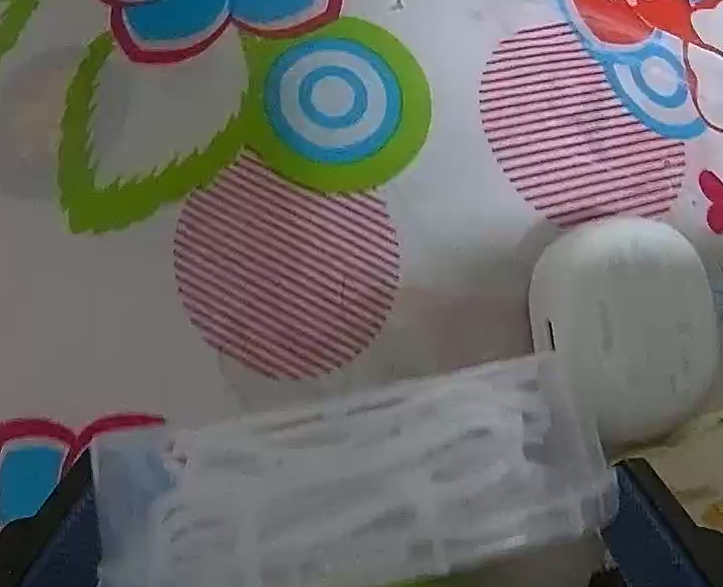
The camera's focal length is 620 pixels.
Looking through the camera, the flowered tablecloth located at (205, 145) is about 15.1 cm away.
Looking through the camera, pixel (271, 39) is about 15.6 cm away.
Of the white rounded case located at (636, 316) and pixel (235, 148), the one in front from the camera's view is the white rounded case located at (636, 316).
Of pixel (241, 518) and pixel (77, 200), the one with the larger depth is pixel (77, 200).
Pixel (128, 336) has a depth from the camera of 14.3 cm.
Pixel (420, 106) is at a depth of 15.4 cm.
